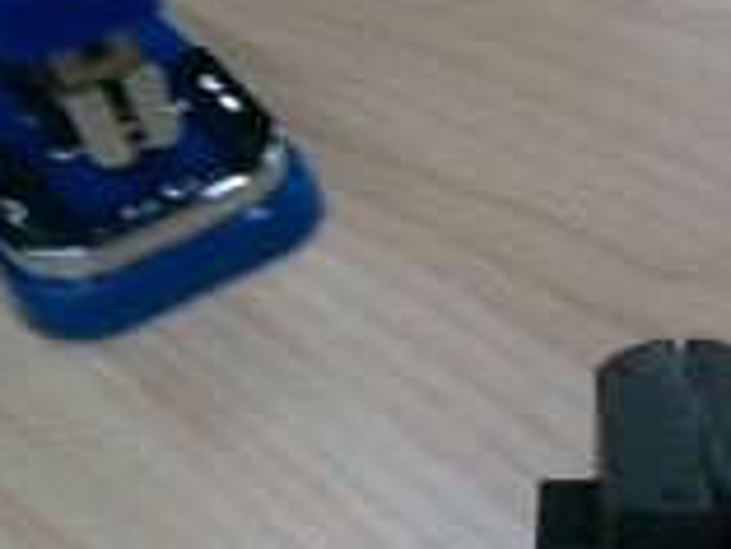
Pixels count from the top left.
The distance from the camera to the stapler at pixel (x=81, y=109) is 18 cm.
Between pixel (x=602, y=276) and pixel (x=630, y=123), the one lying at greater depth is pixel (x=630, y=123).
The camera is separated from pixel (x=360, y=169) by 22 cm.
